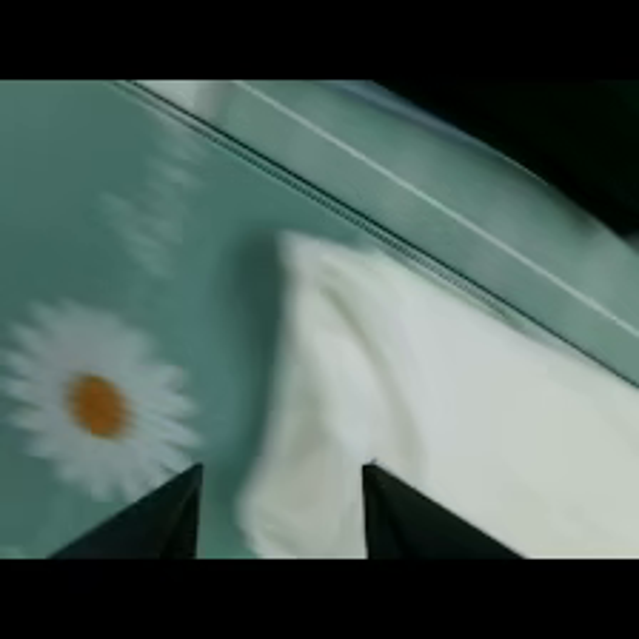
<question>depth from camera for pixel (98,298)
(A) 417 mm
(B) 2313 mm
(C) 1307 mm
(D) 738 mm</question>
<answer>A</answer>
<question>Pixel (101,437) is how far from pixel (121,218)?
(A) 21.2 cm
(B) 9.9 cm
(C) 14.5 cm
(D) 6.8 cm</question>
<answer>C</answer>
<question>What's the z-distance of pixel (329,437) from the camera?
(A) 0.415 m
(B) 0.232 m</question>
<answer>A</answer>
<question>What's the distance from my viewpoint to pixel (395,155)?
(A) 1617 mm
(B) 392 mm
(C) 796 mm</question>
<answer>B</answer>
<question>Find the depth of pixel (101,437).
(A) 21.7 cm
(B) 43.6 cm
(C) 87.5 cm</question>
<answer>B</answer>
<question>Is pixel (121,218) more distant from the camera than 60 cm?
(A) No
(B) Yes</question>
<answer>A</answer>
